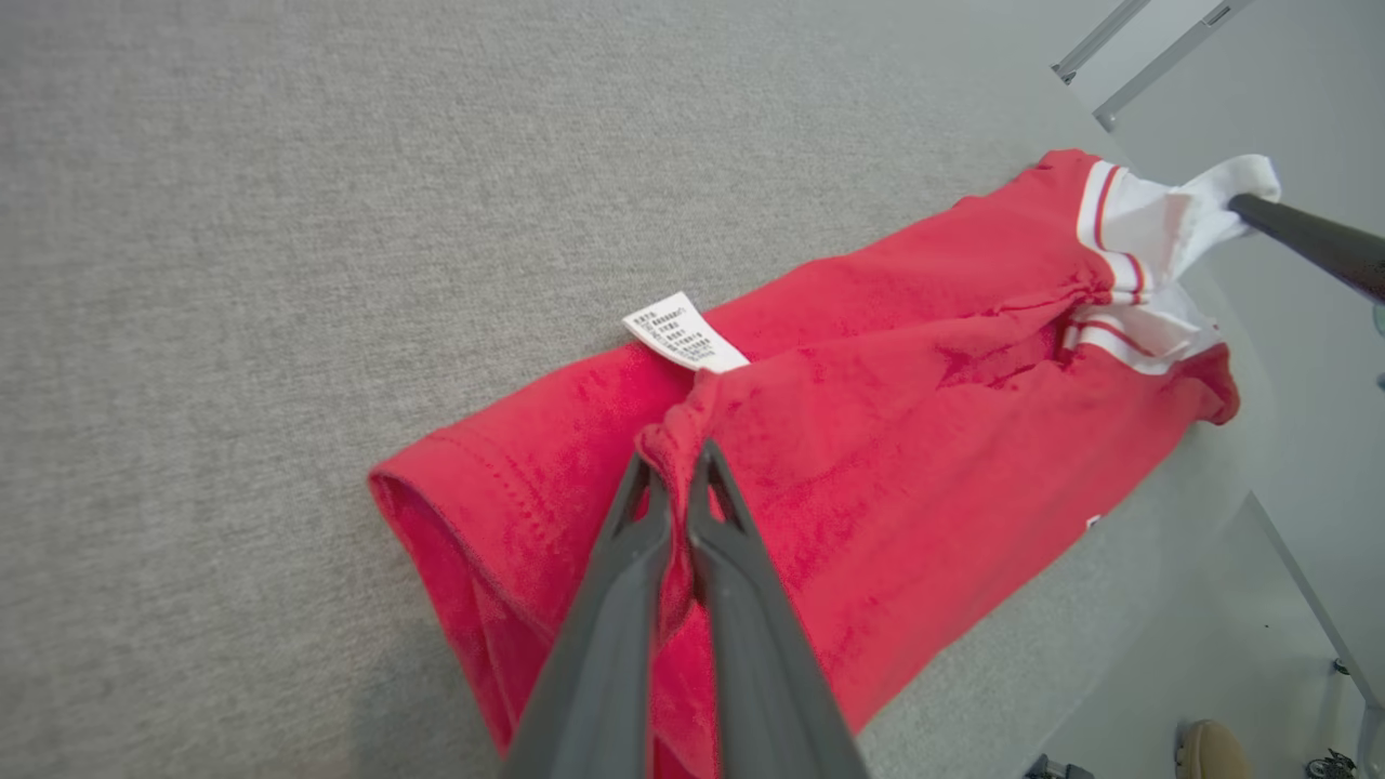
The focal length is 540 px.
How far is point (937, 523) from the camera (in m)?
0.172
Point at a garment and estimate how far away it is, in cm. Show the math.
Location: (899, 357)
Edge pixels: (795, 269), (957, 637)
Apparent span = √((957 - 795)² + (637 - 269)²) = 402 px
True span ≈ 12.9 cm
Depth = focal length · true span / apparent span = 540 · 12.9 / 402 = 17.3 cm
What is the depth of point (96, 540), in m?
0.095
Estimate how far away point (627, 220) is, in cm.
17.6
